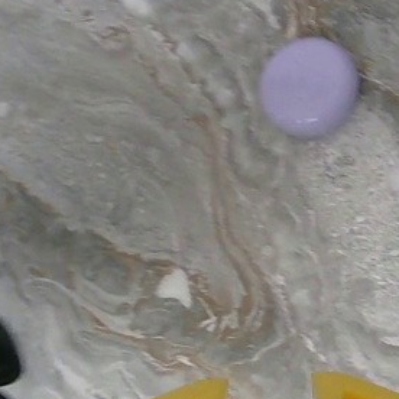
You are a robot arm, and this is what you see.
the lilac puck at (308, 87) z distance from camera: 26.6 centimetres
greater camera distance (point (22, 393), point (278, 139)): point (22, 393)
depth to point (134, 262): 31.5 centimetres
